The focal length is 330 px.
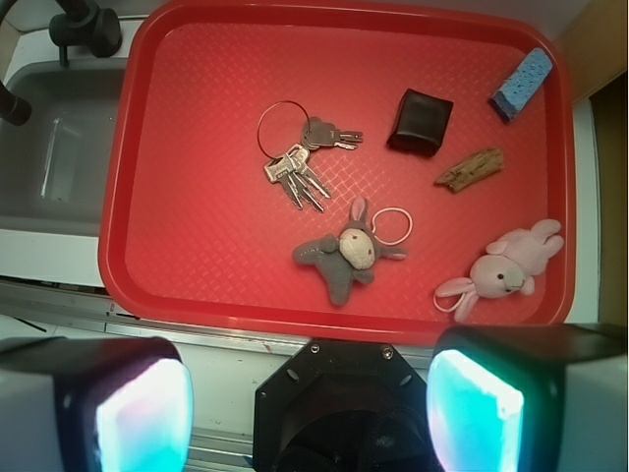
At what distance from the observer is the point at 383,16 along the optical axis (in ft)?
0.982

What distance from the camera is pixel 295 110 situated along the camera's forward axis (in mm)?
301

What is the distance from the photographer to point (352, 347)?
0.863 feet

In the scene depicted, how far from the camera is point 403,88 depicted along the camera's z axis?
0.301 m

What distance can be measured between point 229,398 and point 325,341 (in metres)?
0.101

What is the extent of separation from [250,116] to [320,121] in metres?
0.067

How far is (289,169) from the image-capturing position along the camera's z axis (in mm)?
289

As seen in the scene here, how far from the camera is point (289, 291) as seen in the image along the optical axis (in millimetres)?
284

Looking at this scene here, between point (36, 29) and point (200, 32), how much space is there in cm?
20.5

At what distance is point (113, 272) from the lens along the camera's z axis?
27.8 centimetres

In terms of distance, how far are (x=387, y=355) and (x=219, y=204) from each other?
0.194 meters

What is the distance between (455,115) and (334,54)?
0.129 metres

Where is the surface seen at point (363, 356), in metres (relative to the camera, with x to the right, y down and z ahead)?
(0.052, 0.093, 0.259)

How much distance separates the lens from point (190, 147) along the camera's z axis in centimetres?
30.0

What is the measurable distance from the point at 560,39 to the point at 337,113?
9.70 inches

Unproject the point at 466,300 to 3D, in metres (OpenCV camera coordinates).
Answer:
(0.138, 0.049, 0.263)

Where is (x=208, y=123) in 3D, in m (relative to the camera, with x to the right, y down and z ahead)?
(-0.085, -0.110, 0.302)

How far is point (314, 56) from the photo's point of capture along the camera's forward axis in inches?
12.06
